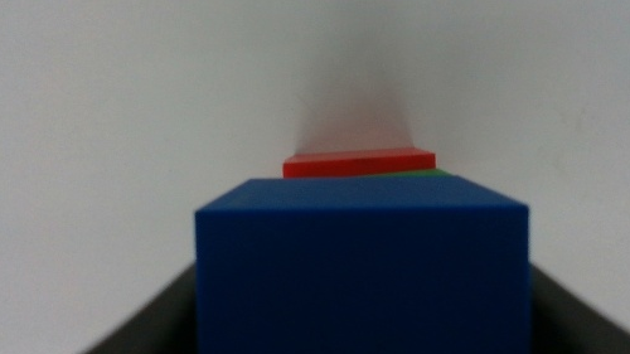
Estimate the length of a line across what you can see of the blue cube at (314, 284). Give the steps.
Real size ≈ 6.8 cm
Opposite edges: (197, 284), (528, 284)
Size in the image = 528 - 197 = 331 px
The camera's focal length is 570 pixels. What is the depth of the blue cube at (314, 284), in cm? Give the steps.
Depth = focal length * real size / size in the image = 570 * 6.8 / 331 = 11.7 cm
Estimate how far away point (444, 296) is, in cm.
11.2
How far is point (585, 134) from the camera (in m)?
0.229
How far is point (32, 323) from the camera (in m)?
0.215
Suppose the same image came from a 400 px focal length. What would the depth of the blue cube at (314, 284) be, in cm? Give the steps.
Depth = focal length * real size / size in the image = 400 * 6.8 / 331 = 8.2 cm
